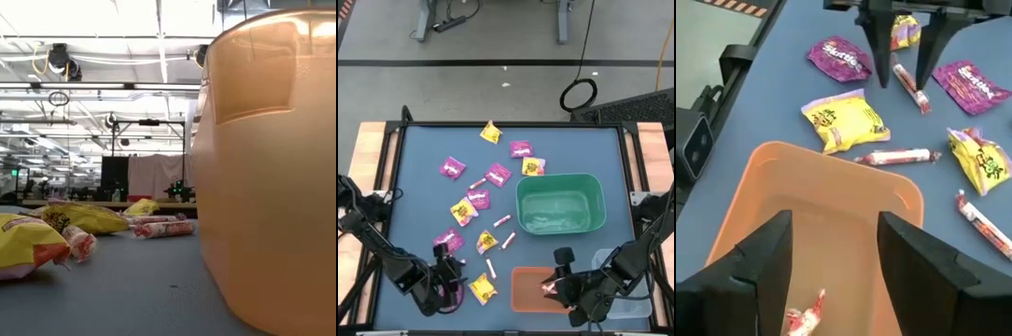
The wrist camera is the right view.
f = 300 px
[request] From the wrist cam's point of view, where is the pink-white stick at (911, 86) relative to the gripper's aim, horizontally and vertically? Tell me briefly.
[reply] You'd go 11 cm to the right and 2 cm up.
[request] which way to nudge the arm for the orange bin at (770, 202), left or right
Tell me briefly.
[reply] From what I can see, left.
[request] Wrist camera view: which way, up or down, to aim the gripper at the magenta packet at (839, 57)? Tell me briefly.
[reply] Should be up.
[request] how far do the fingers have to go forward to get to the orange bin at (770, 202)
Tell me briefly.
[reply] 14 cm forward.
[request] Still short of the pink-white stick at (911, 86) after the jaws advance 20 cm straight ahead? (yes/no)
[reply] yes
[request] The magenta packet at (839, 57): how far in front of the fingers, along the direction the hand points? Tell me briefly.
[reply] 30 cm from the fingertips.
